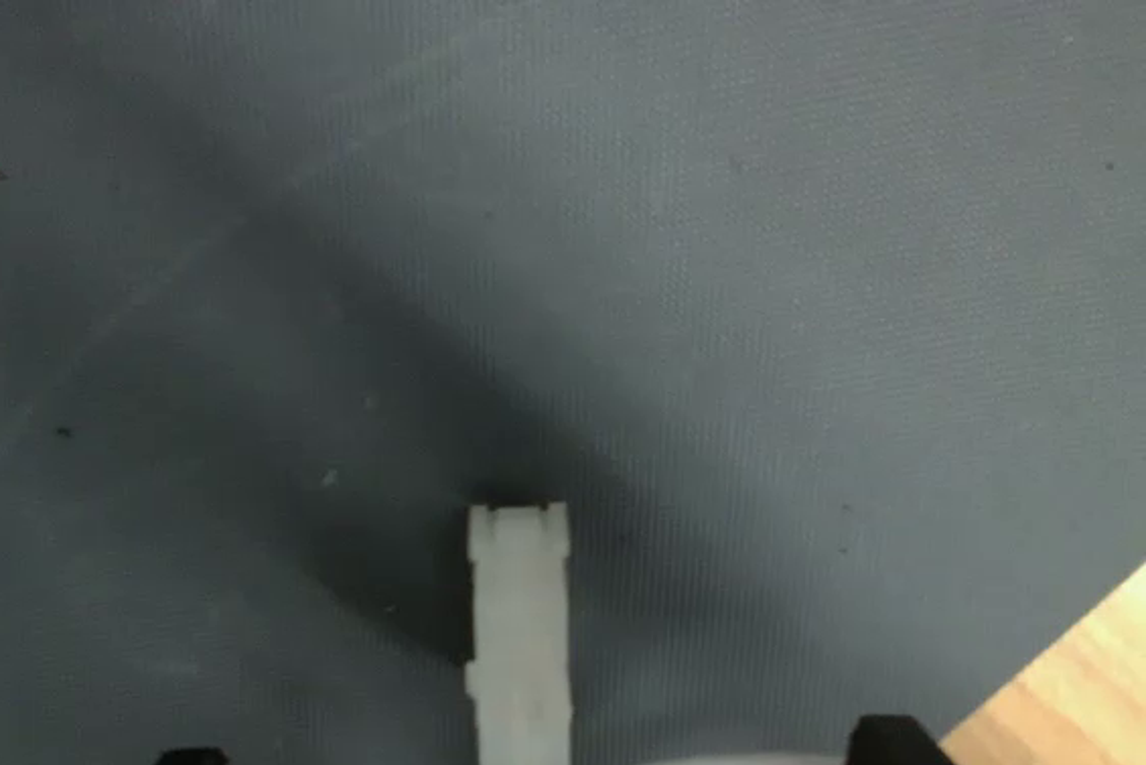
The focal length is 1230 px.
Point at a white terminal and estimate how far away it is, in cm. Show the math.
Pixel: (518, 678)
Endpoints: (475, 645), (566, 643)
Size in the image = √((566 − 475)² + (645 − 643)²) = 91 px
True size ≈ 1.0 cm
Depth = focal length × true size / size in the image = 1230 × 1.0 / 91 = 13.5 cm
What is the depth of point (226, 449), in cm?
15.2
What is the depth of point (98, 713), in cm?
16.5
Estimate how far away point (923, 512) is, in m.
0.15
